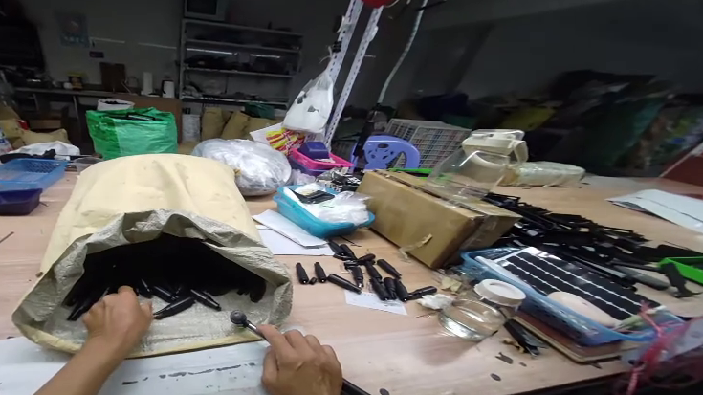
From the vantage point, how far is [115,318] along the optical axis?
280 millimetres

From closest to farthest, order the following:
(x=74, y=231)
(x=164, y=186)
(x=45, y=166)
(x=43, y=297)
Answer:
(x=43, y=297), (x=74, y=231), (x=164, y=186), (x=45, y=166)

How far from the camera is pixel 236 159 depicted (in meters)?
0.940

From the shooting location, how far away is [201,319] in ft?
1.340

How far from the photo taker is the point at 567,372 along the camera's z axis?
0.590 metres

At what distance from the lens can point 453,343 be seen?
1.880 feet

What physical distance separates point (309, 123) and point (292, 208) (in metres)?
0.668

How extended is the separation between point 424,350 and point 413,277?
231 mm

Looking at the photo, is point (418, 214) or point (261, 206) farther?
point (261, 206)

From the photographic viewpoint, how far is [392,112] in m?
5.130

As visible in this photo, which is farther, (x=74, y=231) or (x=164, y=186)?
(x=164, y=186)

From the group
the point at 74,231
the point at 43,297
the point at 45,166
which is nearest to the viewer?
the point at 43,297

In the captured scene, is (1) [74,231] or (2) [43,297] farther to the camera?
(1) [74,231]

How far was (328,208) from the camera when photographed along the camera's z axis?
0.848m

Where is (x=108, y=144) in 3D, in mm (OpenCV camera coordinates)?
(-960, -322, 1014)

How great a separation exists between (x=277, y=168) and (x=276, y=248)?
43.4cm

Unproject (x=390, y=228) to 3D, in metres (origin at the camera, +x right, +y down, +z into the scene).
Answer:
(0.095, 0.114, 0.908)

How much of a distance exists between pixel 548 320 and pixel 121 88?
16.679ft

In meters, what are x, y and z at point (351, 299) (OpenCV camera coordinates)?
(0.004, 0.262, 0.605)

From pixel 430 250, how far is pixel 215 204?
1.700ft

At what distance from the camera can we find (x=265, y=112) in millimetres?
3757

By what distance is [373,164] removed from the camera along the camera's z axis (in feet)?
6.650

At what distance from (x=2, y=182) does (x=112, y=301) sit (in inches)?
30.01
